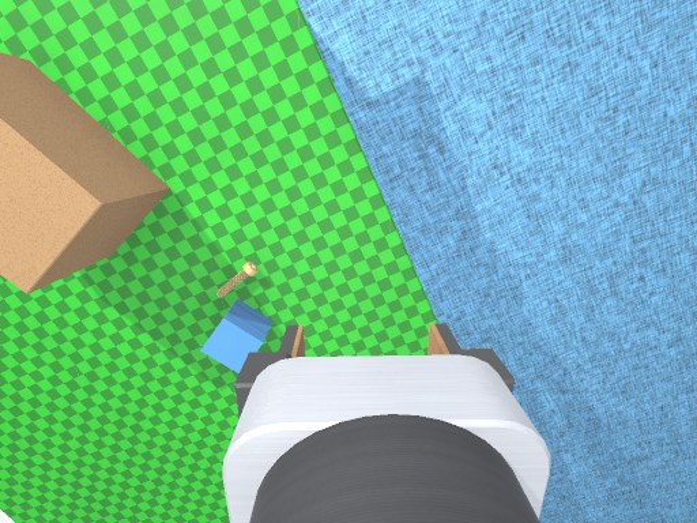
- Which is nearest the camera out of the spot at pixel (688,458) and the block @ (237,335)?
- the block @ (237,335)
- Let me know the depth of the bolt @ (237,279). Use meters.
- around 0.301 m
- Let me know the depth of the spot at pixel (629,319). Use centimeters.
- around 107.0 cm
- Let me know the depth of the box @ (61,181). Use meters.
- around 0.198 m
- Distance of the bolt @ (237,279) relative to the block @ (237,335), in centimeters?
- around 4.9 cm
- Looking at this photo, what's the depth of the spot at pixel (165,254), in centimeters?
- around 30.2 cm
